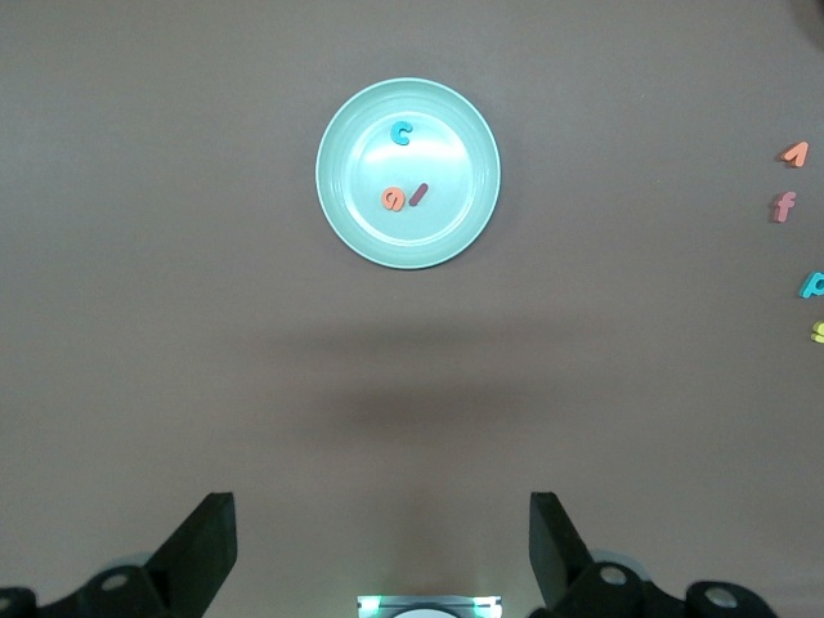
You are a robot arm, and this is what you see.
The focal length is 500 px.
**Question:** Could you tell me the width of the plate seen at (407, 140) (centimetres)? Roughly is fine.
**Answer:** 20 cm.

